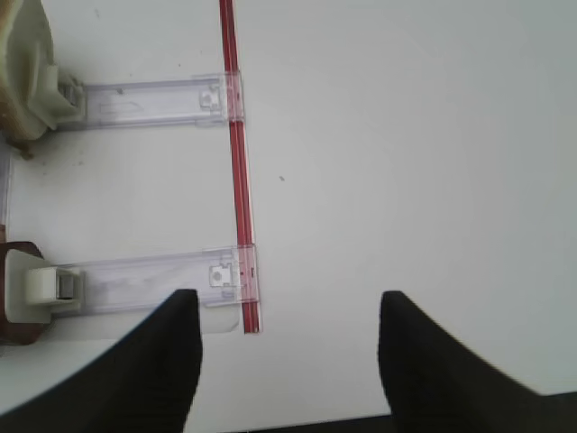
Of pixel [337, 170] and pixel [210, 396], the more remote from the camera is pixel [337, 170].
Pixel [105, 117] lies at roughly 32.2 cm from the camera.
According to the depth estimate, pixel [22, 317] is 23.8 cm from the camera.
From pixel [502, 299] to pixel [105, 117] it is 30.7 cm.
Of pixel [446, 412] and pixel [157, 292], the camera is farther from pixel [157, 292].
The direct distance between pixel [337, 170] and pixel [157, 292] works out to 15.1 cm.
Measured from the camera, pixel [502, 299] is 30.3 cm away.
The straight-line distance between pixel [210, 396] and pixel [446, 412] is 23.3 cm.
